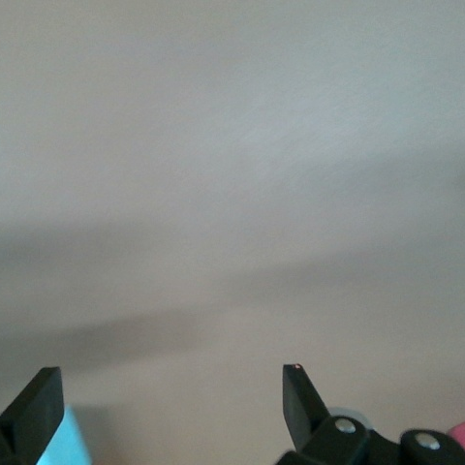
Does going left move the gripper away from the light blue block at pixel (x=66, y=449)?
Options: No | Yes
No
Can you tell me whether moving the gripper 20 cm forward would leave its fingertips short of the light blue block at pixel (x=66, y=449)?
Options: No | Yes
No
